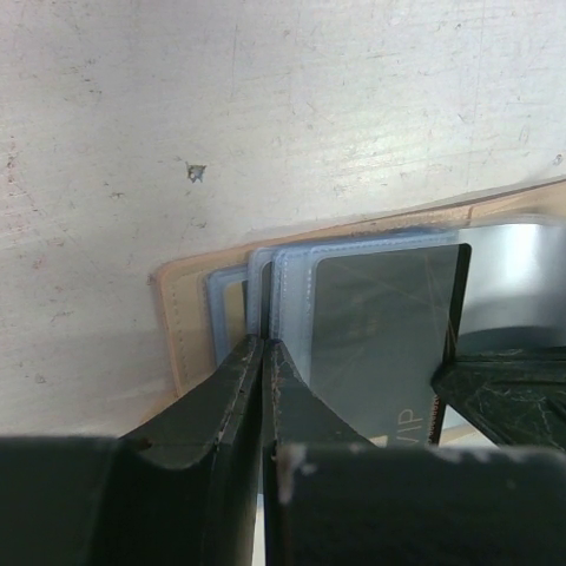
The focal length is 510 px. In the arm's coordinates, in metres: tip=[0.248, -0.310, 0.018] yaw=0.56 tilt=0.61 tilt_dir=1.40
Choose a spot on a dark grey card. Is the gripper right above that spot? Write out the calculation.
Dark grey card: at (373, 330)
Going straight down, the gripper lands at: (252, 333)
Error right in the image: about 0.041 m
Error up in the image: about -0.006 m
Image right, in the arm's axes = (cos(yaw), sin(yaw)) = (cos(0.56), sin(0.56)) = (0.847, 0.531)
Image up, in the arm's axes = (-sin(yaw), cos(yaw)) = (-0.531, 0.847)
Move = error right * image right + error up * image up = 0.041 * (0.847, 0.531) + (-0.006) * (-0.531, 0.847) = (0.038, 0.017) m
New position = tip + move = (0.248, -0.310) + (0.038, 0.017) = (0.286, -0.293) m
Length of the move = sqrt(0.038^2 + 0.017^2) = 0.042 m
Lined up (within 0.02 m)? 0.042 >= 0.02, so no
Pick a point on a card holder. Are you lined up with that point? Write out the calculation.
Card holder: at (182, 318)
Going straight down, the gripper lands at: (252, 333)
Error right in the image: about -0.020 m
Error up in the image: about 0.009 m
Image right, in the arm's axes = (cos(yaw), sin(yaw)) = (cos(0.56), sin(0.56)) = (0.847, 0.531)
Image up, in the arm's axes = (-sin(yaw), cos(yaw)) = (-0.531, 0.847)
Move = error right * image right + error up * image up = -0.020 * (0.847, 0.531) + 0.009 * (-0.531, 0.847) = (-0.022, -0.003) m
New position = tip + move = (0.248, -0.310) + (-0.022, -0.003) = (0.226, -0.313) m
Length of the move = sqrt((-0.022)^2 + (-0.003)^2) = 0.022 m
Lined up (within 0.02 m)? 0.022 >= 0.02, so no
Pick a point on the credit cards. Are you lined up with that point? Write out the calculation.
Credit cards: at (420, 289)
Going straight down, the gripper lands at: (252, 333)
Error right in the image: about 0.059 m
Error up in the image: about 0.006 m
Image right, in the arm's axes = (cos(yaw), sin(yaw)) = (cos(0.56), sin(0.56)) = (0.847, 0.531)
Image up, in the arm's axes = (-sin(yaw), cos(yaw)) = (-0.531, 0.847)
Move = error right * image right + error up * image up = 0.059 * (0.847, 0.531) + 0.006 * (-0.531, 0.847) = (0.047, 0.036) m
New position = tip + move = (0.248, -0.310) + (0.047, 0.036) = (0.295, -0.274) m
Length of the move = sqrt(0.047^2 + 0.036^2) = 0.059 m
Lined up (within 0.02 m)? 0.059 >= 0.02, so no
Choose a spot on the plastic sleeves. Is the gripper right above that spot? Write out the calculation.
Plastic sleeves: at (290, 265)
Going straight down, the gripper lands at: (252, 333)
Error right in the image: about 0.012 m
Error up in the image: about 0.021 m
Image right, in the arm's axes = (cos(yaw), sin(yaw)) = (cos(0.56), sin(0.56)) = (0.847, 0.531)
Image up, in the arm's axes = (-sin(yaw), cos(yaw)) = (-0.531, 0.847)
Move = error right * image right + error up * image up = 0.012 * (0.847, 0.531) + 0.021 * (-0.531, 0.847) = (-0.001, 0.024) m
New position = tip + move = (0.248, -0.310) + (-0.001, 0.024) = (0.247, -0.286) m
Length of the move = sqrt((-0.001)^2 + 0.024^2) = 0.024 m
Lined up (within 0.02 m)? 0.024 >= 0.02, so no
